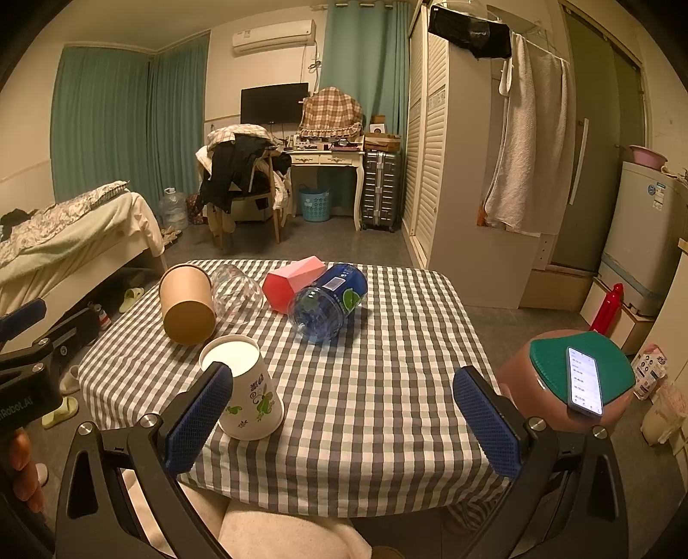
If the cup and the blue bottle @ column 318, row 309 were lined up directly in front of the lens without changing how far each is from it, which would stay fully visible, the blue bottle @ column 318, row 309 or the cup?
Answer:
the cup
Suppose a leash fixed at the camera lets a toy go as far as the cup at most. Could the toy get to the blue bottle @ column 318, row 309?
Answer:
no
